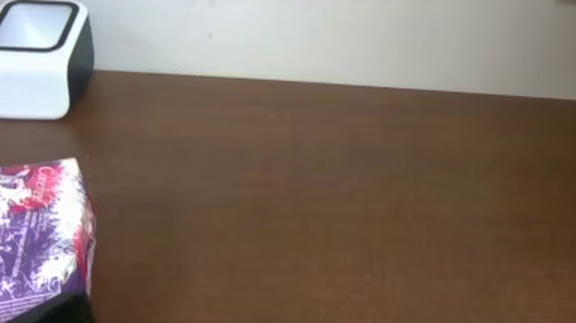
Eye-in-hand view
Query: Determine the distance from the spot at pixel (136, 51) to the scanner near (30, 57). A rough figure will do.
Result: ~149 mm
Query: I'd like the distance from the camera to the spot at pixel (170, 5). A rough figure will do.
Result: It's about 587 mm away.
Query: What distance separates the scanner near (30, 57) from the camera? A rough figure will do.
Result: 487 mm from the camera.
